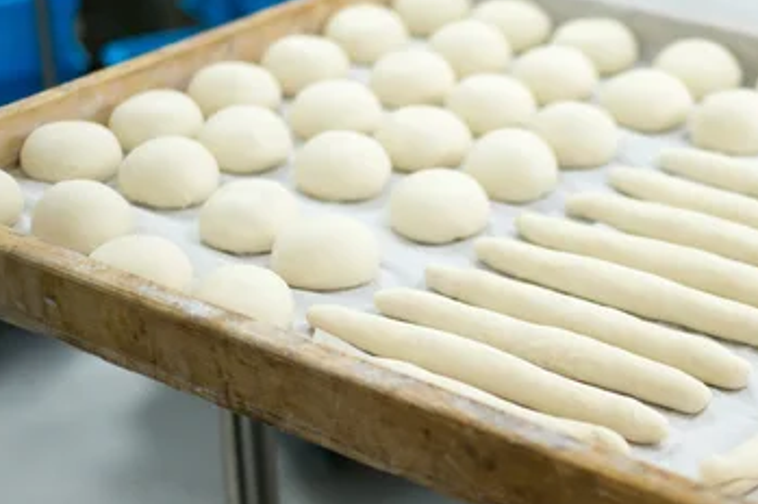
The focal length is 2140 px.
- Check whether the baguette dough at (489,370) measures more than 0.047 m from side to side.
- Nope.
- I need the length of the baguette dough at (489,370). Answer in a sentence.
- Measured end to end, the baguette dough at (489,370) is approximately 0.27 m.
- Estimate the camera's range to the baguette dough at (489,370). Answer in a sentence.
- The baguette dough at (489,370) is at a depth of 1.53 m.
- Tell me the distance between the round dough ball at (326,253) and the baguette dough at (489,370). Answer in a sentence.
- Measured point to point, the round dough ball at (326,253) and the baguette dough at (489,370) are 0.20 m apart.
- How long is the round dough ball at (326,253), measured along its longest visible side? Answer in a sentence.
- Lengthwise, the round dough ball at (326,253) comes in at around 0.08 m.
